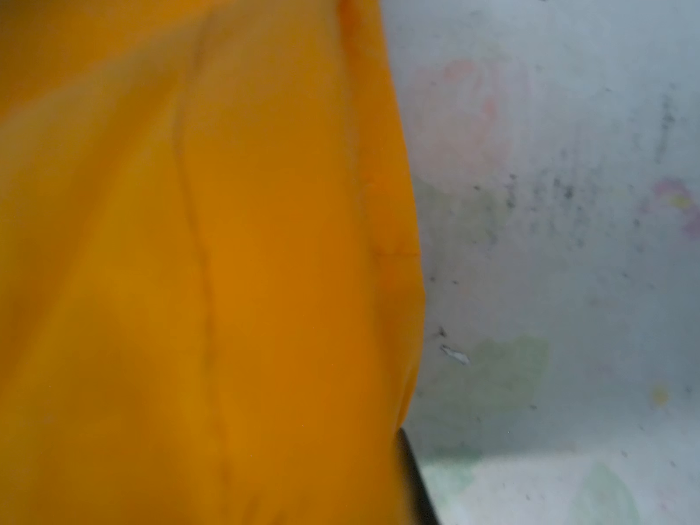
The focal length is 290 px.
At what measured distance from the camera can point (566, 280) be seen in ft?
0.35

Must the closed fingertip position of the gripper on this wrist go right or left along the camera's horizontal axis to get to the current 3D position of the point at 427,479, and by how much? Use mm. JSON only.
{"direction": "right", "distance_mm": 22}

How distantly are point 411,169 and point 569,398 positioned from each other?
10.4 centimetres

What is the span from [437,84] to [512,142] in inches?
1.41

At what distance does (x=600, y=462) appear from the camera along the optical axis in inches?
4.10

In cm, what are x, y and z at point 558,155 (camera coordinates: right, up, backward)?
(8.1, 3.9, -10.8)

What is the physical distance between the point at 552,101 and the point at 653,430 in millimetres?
127

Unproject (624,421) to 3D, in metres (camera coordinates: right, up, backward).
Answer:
(0.107, -0.058, -0.104)

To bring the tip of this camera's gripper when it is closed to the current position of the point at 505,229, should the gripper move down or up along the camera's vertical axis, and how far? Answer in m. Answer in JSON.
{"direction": "up", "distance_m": 0.065}

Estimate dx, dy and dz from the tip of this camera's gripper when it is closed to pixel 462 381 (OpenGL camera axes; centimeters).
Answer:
(3.5, 1.0, -1.8)

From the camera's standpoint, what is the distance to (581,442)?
0.10m

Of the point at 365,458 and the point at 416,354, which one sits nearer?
the point at 365,458

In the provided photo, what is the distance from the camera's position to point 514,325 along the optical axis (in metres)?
0.11

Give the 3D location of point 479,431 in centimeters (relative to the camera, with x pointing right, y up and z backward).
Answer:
(5.0, -6.2, -10.9)

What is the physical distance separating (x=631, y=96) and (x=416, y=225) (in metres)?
0.10

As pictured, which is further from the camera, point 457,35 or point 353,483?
point 457,35

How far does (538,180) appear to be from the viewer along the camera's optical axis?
10.9 centimetres

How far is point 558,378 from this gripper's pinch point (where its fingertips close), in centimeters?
7.5

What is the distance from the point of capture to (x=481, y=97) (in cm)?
11.2

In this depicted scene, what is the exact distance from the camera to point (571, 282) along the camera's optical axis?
107mm

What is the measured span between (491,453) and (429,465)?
0.02m

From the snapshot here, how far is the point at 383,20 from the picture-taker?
0.12 metres

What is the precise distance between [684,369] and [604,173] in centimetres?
7.8

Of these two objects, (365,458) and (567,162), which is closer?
(365,458)

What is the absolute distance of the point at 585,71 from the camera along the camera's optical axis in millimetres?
108
